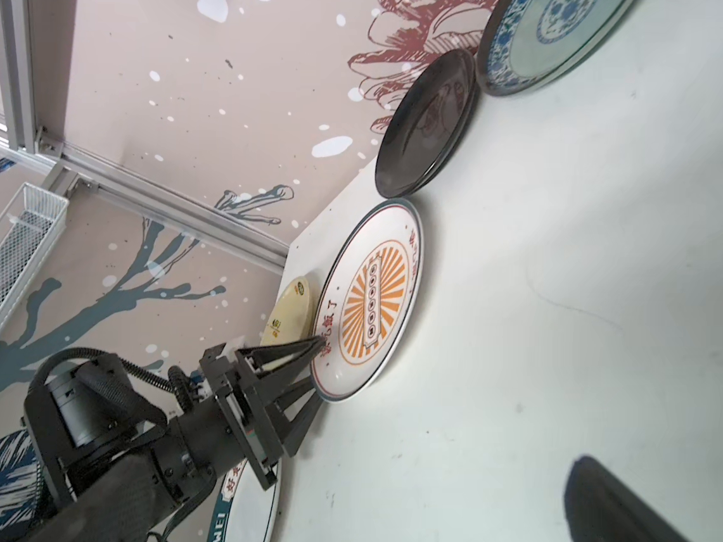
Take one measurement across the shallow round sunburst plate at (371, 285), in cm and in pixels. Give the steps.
Actual span ≈ 18.1 cm
Edge pixels: (325, 398), (407, 202)
Apparent span = √((407 - 325)² + (398 - 202)²) = 212 px
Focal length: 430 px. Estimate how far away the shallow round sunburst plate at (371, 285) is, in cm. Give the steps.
Depth = focal length · actual span / apparent span = 430 · 18.1 / 212 = 36.7 cm
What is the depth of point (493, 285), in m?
0.27
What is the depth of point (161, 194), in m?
0.70
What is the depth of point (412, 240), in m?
0.36
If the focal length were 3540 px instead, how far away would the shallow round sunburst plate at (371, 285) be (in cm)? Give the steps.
Depth = focal length · actual span / apparent span = 3540 · 18.1 / 212 = 302.2 cm
